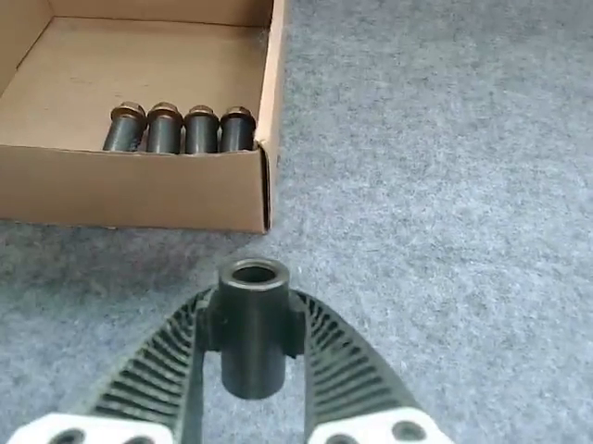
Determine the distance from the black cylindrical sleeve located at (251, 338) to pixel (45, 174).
~12.2 centimeters
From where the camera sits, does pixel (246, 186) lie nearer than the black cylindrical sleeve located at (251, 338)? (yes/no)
no
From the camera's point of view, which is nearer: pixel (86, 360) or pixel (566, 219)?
pixel (86, 360)
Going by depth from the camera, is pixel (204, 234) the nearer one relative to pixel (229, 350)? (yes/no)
no
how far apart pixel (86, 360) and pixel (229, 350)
~9.5 centimeters
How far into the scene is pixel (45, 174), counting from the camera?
~17.6 centimeters
